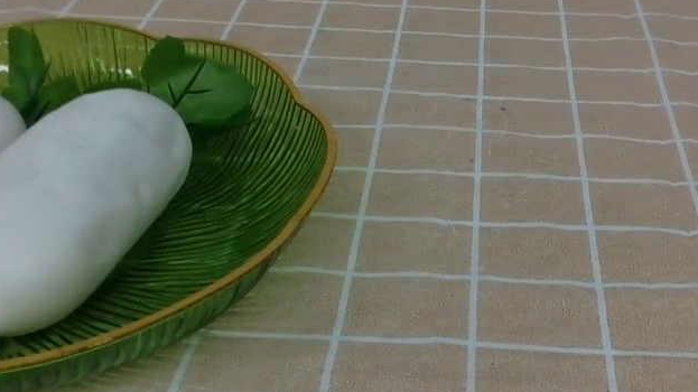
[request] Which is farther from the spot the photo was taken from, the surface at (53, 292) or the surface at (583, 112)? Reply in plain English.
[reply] The surface at (583, 112) is the farther one.
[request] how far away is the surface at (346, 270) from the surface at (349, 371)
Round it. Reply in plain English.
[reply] About 0.06 m apart.
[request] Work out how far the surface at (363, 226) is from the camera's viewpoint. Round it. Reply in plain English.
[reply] The depth is 0.43 m.
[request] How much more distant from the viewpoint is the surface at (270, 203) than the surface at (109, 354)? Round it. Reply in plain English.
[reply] That's about 0.09 m.
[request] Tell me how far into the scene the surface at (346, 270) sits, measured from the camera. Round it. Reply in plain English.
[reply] 0.40 m from the camera.
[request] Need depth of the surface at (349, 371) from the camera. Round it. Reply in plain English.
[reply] It's about 0.35 m away.
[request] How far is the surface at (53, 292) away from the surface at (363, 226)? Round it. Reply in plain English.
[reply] That's roughly 0.13 m.
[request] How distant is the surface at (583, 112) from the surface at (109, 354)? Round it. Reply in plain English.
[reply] Somewhere around 0.28 m.
